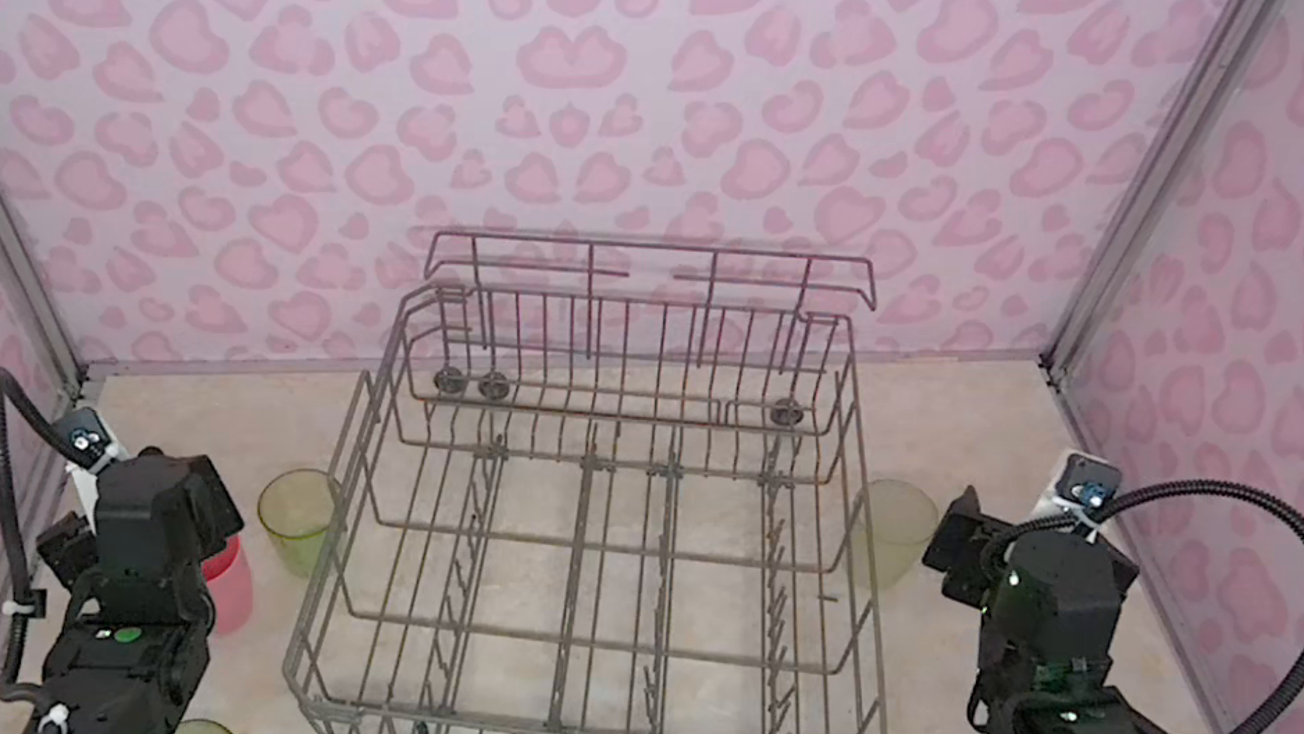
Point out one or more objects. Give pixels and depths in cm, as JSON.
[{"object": "yellow-green translucent cup", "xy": [299, 537], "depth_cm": 98.0}, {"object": "grey wire dish rack", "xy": [590, 509], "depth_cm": 105.2}]
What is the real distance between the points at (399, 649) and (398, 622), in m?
0.032
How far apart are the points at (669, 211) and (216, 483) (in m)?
0.577
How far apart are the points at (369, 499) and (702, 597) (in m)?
0.342
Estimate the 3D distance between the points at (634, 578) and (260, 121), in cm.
58.1
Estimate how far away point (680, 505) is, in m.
1.060
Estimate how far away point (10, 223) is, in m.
1.087
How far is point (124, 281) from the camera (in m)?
1.171
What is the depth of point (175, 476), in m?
0.659
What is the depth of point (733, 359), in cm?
111.4
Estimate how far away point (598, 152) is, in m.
1.055
